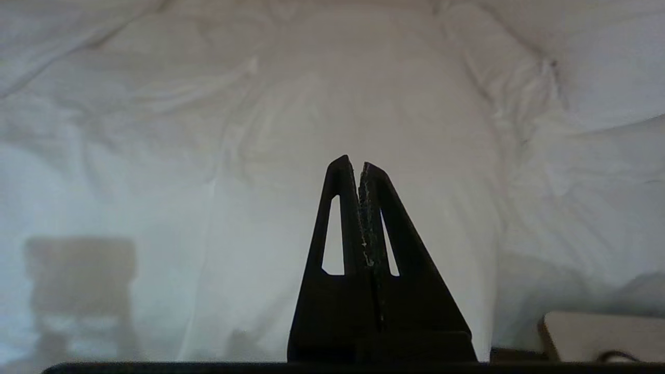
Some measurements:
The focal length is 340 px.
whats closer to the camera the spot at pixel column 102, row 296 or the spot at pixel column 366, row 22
The spot at pixel column 102, row 296.
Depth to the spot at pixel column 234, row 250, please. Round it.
14 inches.
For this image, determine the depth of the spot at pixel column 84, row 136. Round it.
18 inches.
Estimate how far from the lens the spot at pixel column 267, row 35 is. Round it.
30 inches.
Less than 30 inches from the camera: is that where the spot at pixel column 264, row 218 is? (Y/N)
Y.
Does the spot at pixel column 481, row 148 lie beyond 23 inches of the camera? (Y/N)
N.
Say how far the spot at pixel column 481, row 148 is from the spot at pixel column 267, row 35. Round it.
22 inches.
